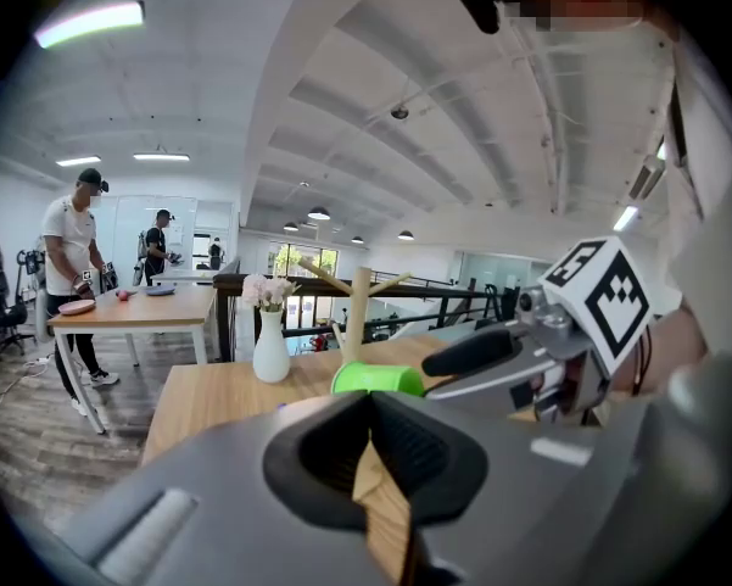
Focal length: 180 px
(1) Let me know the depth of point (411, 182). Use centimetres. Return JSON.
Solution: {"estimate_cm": 473}
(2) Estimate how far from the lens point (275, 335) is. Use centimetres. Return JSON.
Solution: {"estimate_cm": 45}
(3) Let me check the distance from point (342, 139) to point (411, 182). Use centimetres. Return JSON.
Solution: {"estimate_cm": 235}
